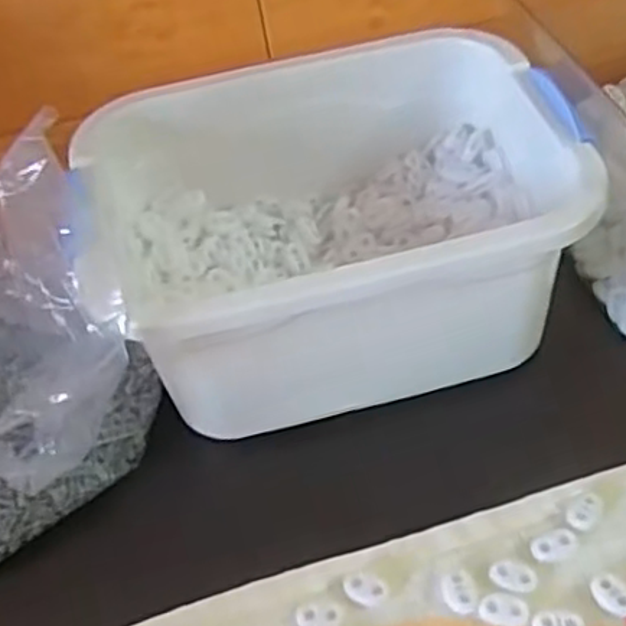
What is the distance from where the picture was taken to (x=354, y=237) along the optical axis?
0.522 m

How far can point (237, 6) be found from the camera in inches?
19.27

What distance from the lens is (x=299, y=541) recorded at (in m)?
0.518

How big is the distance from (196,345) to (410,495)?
21.2cm

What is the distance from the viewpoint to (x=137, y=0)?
47.7cm

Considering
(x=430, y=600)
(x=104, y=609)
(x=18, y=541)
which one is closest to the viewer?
(x=430, y=600)

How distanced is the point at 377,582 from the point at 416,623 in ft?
0.085

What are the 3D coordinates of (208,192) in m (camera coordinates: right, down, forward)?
(-0.064, -0.073, 0.523)

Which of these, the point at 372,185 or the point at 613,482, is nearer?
the point at 613,482

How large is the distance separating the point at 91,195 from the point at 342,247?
0.505ft

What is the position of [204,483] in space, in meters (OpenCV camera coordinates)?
(-0.066, 0.104, 0.505)

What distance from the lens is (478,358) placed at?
1.510 ft

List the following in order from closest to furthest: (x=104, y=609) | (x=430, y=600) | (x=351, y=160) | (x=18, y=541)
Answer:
(x=430, y=600), (x=18, y=541), (x=104, y=609), (x=351, y=160)

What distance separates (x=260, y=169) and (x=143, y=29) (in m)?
0.103

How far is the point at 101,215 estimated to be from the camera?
0.455 m

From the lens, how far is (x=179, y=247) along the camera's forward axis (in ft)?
1.626

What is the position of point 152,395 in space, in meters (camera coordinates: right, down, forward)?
(-0.088, 0.046, 0.461)

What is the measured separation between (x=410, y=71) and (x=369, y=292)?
0.552 feet

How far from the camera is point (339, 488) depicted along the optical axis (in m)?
0.527

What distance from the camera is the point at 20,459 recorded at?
1.297 feet

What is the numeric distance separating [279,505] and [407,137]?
24.4 cm

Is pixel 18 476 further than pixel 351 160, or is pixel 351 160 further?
pixel 351 160

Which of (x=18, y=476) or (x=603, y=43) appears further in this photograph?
(x=603, y=43)
